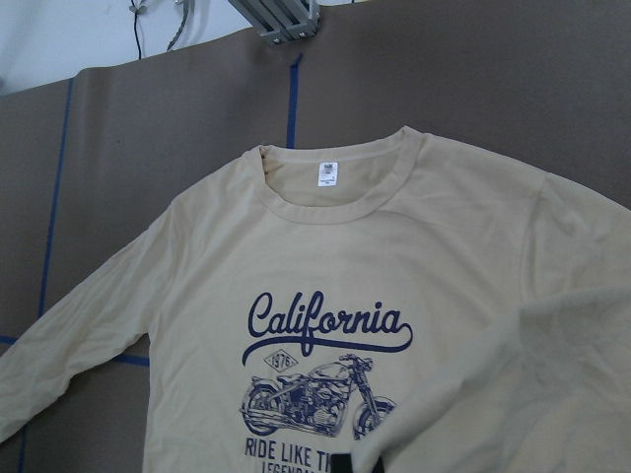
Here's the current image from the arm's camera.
Q1. Check the photo: how much farther is the point at (x=99, y=245) than the point at (x=617, y=165)?
A) 16.5 in B) 10.0 in
A1. B

Q2. Check the photo: how much farther is the point at (x=15, y=133) than the point at (x=265, y=243)?
A) 17.5 in B) 9.8 in C) 31.5 in
A2. B

Q3. Which sits in front relative to the camera, the point at (x=552, y=115) or the point at (x=271, y=285)?
A) the point at (x=552, y=115) B) the point at (x=271, y=285)
A3. A

Q4. how far is it the point at (x=552, y=115) to the point at (x=249, y=302)
A) 22.8 in B) 13.3 in
A4. B

Q5. How far back from the lens is the point at (x=249, y=302)?
A) 19.2 in B) 41.8 in
A5. A

